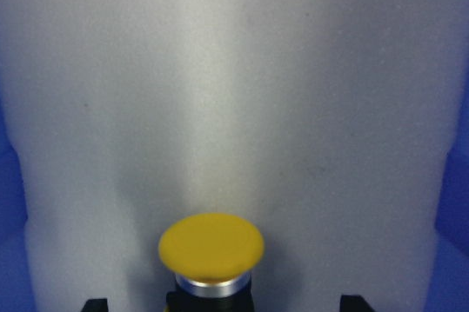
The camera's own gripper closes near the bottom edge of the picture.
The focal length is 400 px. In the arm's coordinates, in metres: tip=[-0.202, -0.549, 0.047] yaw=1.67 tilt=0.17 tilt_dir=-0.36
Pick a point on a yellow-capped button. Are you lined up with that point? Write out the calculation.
Yellow-capped button: at (211, 246)
Where the gripper would land: (222, 308)
Gap right in the image: about -0.003 m
Gap up in the image: about 0.028 m
Image right, in the arm's axes = (cos(yaw), sin(yaw)) = (cos(1.67), sin(1.67)) = (-0.099, 0.995)
Image up, in the arm's axes = (-sin(yaw), cos(yaw)) = (-0.995, -0.099)
Move = gap right * image right + gap up * image up = -0.003 * (-0.099, 0.995) + 0.028 * (-0.995, -0.099) = (-0.028, -0.006) m
Target = tip + move = (-0.202, -0.549) + (-0.028, -0.006) = (-0.230, -0.555) m
Length of the move = sqrt((-0.028)^2 + (-0.006)^2) = 0.029 m
Lined up (within 0.02 m)? 0.029 >= 0.02, so no
